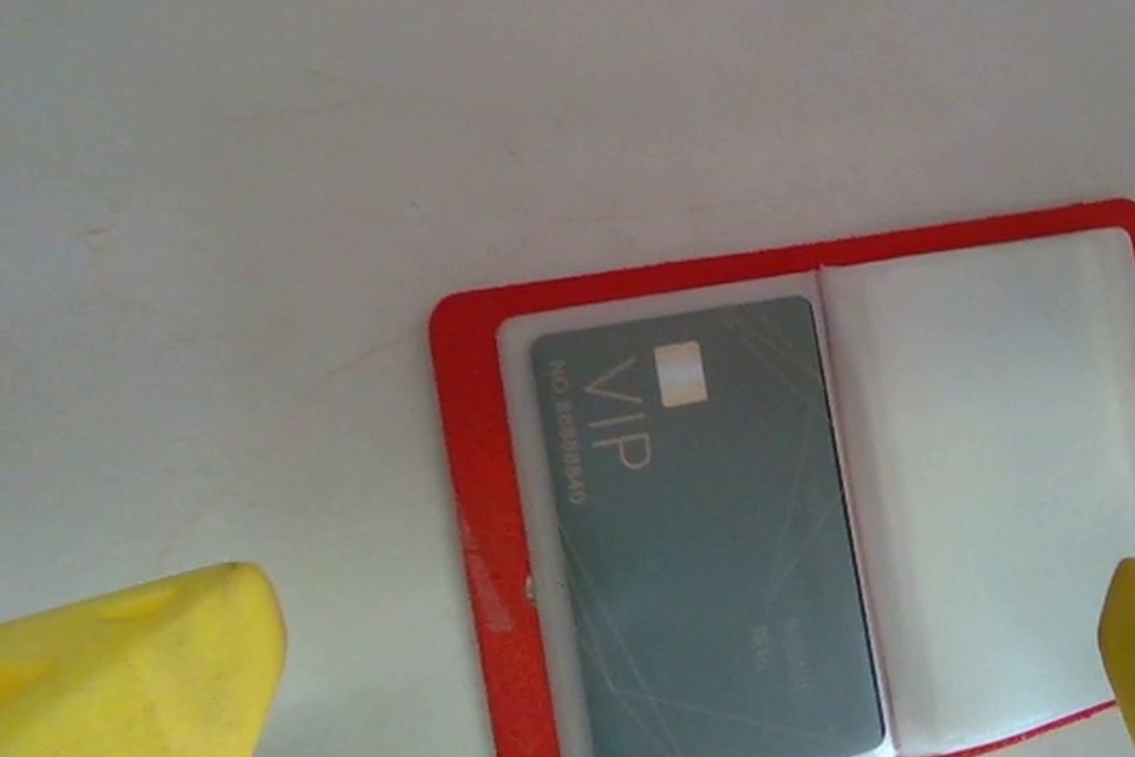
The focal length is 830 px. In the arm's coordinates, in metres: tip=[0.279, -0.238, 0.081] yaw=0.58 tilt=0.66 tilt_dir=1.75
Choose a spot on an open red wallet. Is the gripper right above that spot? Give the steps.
Open red wallet: pixel (992, 487)
Going straight down, the gripper lands at: (594, 537)
Offset right in the image ≈ 0.084 m
Offset up in the image ≈ 0.006 m
Image right, in the arm's axes = (cos(yaw), sin(yaw)) = (cos(0.58), sin(0.58)) = (0.836, 0.548)
Image up, in the arm's axes = (-sin(yaw), cos(yaw)) = (-0.548, 0.836)
Move = offset right · image right + offset up · image up = 0.084 · (0.836, 0.548) + 0.006 · (-0.548, 0.836) = (0.067, 0.051) m
Goal = tip + move = (0.279, -0.238) + (0.067, 0.051) = (0.346, -0.187) m
Length of the move = √(0.067² + 0.051²) = 0.084 m
Lined up (within 0.02 m)? 0.084 ≥ 0.02, so no
